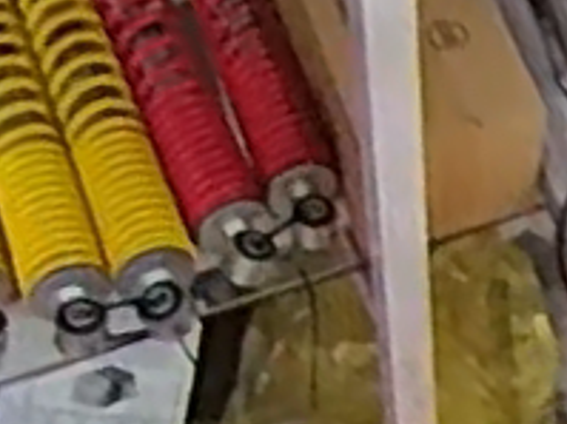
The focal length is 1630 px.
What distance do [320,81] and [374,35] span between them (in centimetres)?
17.8

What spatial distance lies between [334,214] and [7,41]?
0.782 feet

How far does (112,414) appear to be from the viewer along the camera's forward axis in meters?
1.240

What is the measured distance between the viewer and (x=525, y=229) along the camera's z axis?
124.2 cm

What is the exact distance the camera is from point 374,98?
0.761 meters

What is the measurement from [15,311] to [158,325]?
2.95 inches

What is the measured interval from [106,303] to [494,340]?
453 mm

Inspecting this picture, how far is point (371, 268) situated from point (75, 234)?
0.160 m

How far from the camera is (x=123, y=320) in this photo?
845 millimetres

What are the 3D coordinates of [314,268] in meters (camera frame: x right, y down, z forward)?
(0.017, 0.031, 0.879)

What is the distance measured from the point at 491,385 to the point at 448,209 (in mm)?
366

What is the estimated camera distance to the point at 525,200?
2.858ft

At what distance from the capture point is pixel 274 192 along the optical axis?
88.6 cm

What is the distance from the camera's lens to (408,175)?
2.655ft

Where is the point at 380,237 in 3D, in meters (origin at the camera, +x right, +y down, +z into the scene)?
(0.050, 0.013, 0.843)

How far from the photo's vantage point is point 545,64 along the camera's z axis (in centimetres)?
96.7

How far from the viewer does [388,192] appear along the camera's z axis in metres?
0.822

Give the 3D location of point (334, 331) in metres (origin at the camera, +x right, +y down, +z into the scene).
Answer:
(0.036, 0.084, 1.156)
